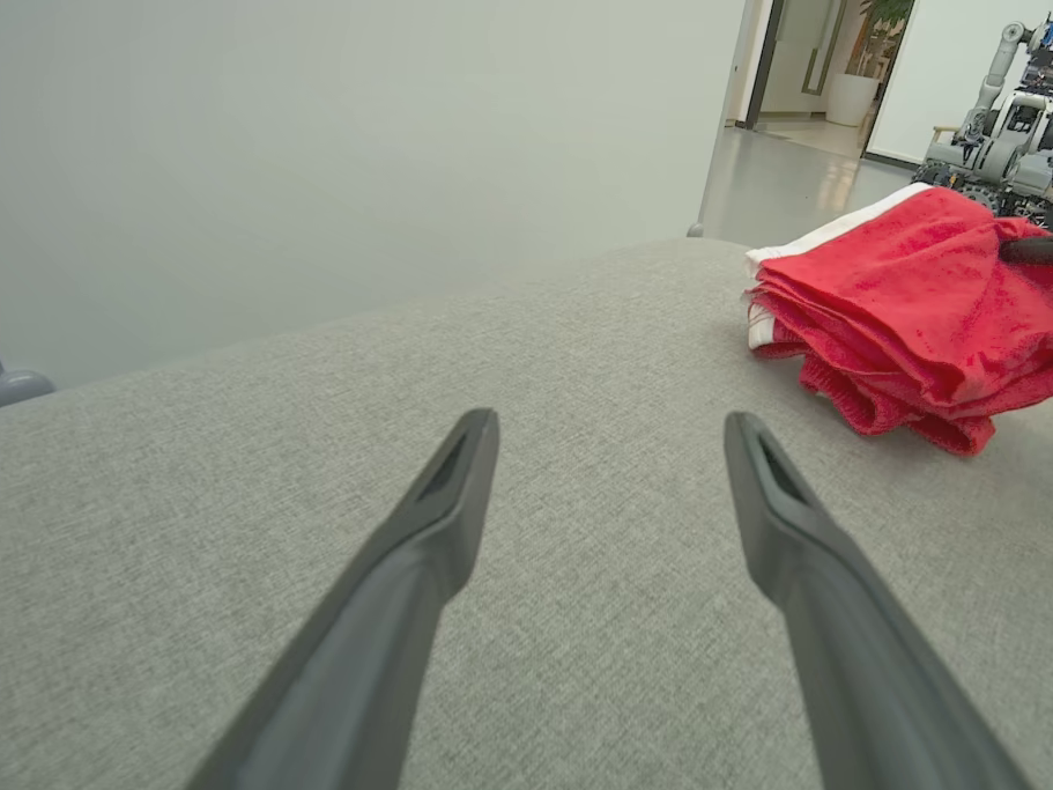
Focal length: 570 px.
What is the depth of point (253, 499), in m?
0.195
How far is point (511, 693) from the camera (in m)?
0.149
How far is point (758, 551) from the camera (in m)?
0.086
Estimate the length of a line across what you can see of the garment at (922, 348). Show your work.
Actual span: about 13.4 cm
Endpoints: (873, 434), (997, 219)
Span in the image = sqrt((997 - 873)^2 + (434 - 219)^2) = 248 px
